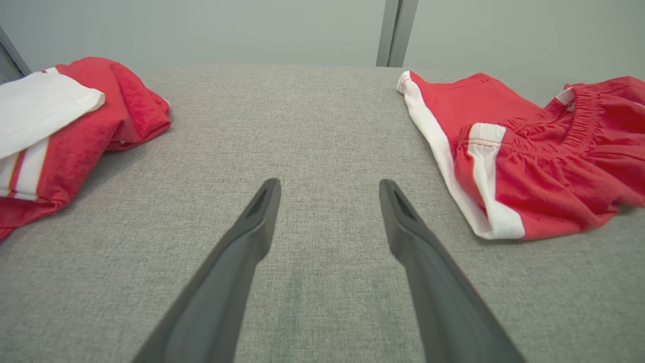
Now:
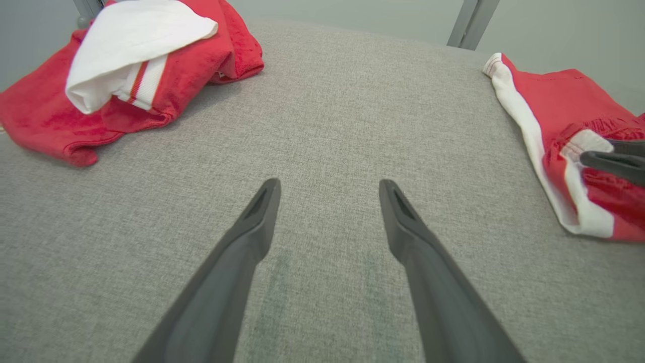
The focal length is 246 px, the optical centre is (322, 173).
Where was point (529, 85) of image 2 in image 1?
[439, 97]
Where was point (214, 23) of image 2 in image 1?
[101, 93]
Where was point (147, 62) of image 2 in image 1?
[25, 151]
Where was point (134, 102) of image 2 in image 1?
[15, 195]
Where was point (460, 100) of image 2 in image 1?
[374, 124]
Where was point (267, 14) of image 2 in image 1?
[197, 56]
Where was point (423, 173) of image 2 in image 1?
[336, 212]
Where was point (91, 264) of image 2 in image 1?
out of view
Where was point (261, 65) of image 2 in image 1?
[167, 123]
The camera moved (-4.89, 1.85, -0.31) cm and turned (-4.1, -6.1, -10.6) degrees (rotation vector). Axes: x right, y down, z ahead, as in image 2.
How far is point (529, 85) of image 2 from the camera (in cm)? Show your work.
In image 1: (439, 97)
Lens distortion: too large to triangulate
Estimated depth: about 25.4 cm
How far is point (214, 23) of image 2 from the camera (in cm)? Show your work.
In image 1: (101, 93)
Lens distortion: too large to triangulate
Estimated depth: about 19.5 cm
